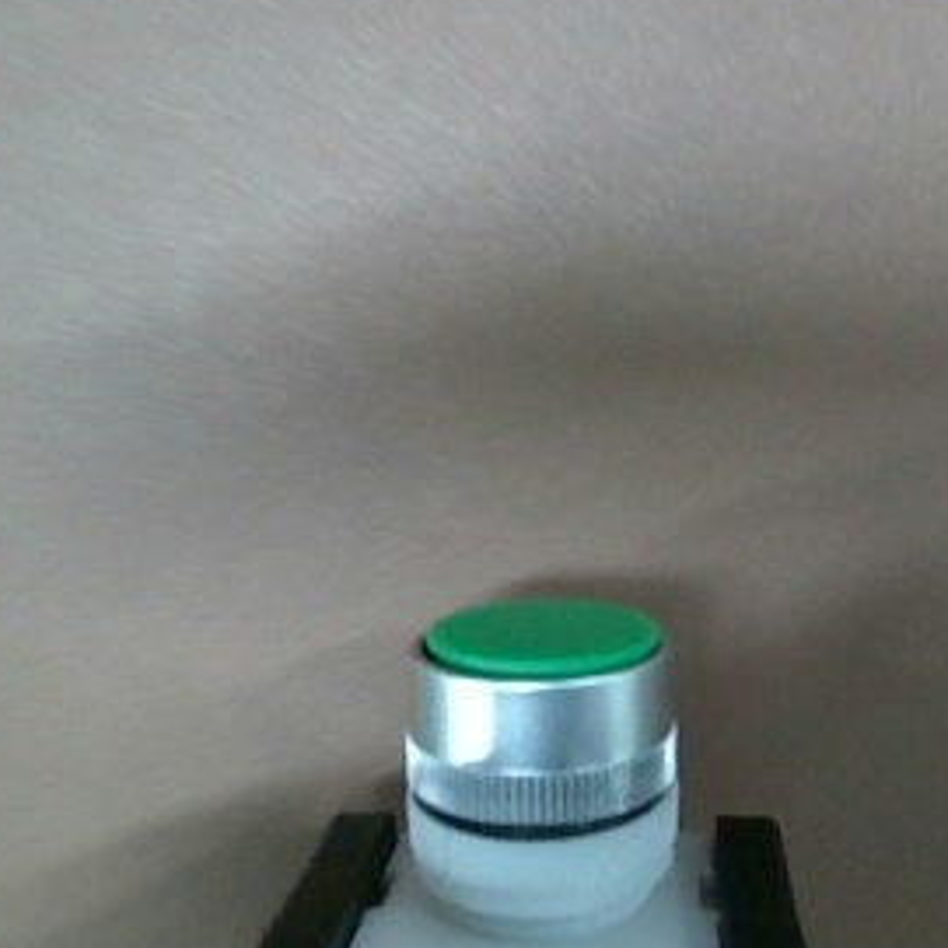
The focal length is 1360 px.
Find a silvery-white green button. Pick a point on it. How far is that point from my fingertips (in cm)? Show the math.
Where the fingertips would meet: at (548, 895), depth ≈ 16.4 cm
Silvery-white green button: at (540, 697), depth ≈ 12.9 cm
Ahead = object depth − fingertip depth = 12.9 − 16.4 = -3.5 cm
Right of the fingertips ≈ 0.1 cm
Down from the fingertips ≈ -3.2 cm
Distance = √(ahead² + right² + down²) = √((-3.5)² + 0.1² + (-3.2)²) = 4.7 cm
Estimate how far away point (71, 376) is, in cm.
16.9
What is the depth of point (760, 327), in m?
0.171
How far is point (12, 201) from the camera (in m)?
0.166
